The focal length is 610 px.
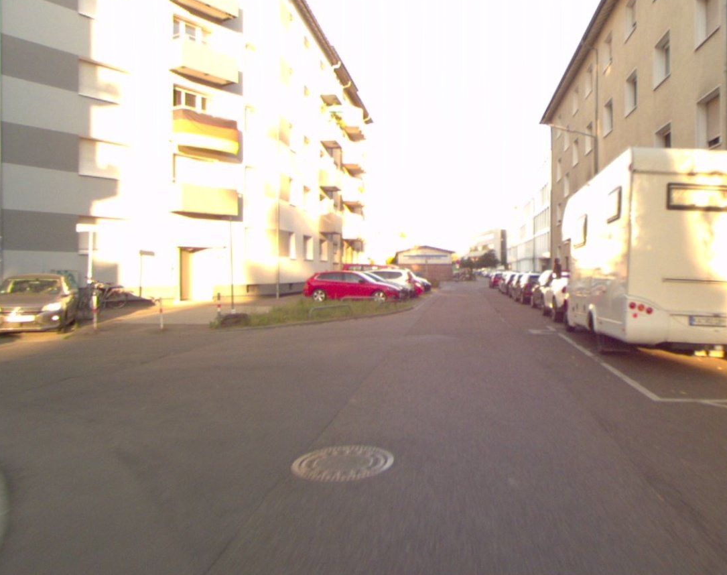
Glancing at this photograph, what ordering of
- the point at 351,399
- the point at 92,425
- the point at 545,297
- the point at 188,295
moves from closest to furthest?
the point at 92,425
the point at 351,399
the point at 545,297
the point at 188,295

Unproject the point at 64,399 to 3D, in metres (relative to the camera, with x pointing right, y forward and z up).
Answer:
(-3.78, 8.60, -1.45)

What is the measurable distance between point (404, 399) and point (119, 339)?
10.5 meters

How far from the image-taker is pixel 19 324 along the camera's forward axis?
15.7 metres

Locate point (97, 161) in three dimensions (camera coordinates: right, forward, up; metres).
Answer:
(-9.58, 24.14, 4.69)

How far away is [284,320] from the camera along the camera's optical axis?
18.4m

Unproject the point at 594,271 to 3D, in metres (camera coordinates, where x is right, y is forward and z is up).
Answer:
(4.10, 10.23, 0.29)

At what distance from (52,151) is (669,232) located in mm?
20749

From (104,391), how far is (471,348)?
6.38 meters

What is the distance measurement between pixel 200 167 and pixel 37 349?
14075 millimetres

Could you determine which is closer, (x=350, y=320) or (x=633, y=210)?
(x=633, y=210)

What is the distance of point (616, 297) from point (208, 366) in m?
6.79

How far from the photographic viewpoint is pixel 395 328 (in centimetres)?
1672

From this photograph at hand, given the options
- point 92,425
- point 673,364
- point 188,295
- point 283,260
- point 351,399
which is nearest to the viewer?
point 92,425

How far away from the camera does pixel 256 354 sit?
1205cm

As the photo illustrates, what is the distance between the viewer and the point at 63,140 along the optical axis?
22498mm

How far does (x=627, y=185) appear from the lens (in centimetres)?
824

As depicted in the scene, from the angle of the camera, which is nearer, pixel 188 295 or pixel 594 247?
pixel 594 247

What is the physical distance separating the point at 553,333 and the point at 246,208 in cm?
1770

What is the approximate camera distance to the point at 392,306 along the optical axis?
24742 millimetres

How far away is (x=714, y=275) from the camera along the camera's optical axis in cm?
779

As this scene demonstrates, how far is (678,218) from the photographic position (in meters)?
7.77

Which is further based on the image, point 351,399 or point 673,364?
point 673,364
